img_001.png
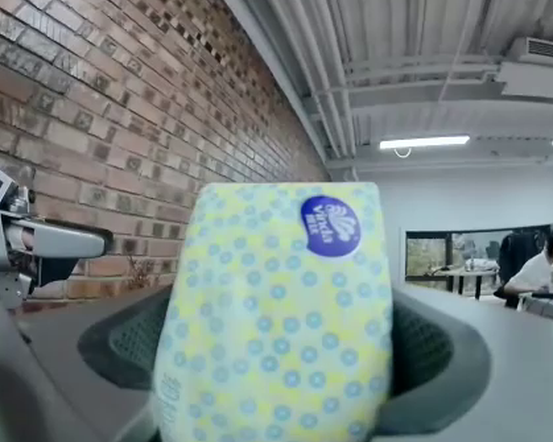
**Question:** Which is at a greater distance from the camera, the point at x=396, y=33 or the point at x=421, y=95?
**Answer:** point at x=421, y=95

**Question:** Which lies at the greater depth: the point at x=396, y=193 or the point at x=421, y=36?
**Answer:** point at x=396, y=193

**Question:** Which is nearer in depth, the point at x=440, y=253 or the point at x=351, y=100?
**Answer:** point at x=351, y=100

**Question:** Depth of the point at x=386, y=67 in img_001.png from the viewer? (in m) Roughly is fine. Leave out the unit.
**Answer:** 1.5

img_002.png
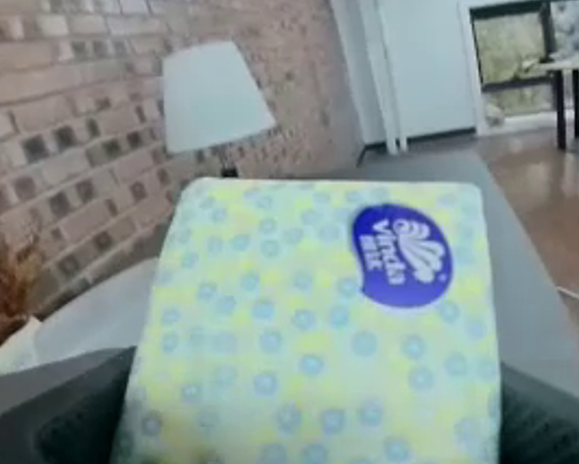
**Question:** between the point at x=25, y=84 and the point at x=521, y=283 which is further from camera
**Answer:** point at x=25, y=84

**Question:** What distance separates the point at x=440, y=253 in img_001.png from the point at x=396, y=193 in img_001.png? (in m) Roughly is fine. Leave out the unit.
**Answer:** 1.4

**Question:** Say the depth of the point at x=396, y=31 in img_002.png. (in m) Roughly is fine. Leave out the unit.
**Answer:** 2.9

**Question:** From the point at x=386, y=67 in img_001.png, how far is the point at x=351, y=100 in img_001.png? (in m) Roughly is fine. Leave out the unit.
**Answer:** 0.6

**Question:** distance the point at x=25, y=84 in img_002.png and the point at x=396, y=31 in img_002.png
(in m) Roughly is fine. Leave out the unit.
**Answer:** 3.4

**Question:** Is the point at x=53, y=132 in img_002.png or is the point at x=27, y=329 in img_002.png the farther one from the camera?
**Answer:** point at x=53, y=132 in img_002.png

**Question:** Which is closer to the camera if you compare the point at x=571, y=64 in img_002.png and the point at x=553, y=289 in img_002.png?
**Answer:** point at x=553, y=289 in img_002.png

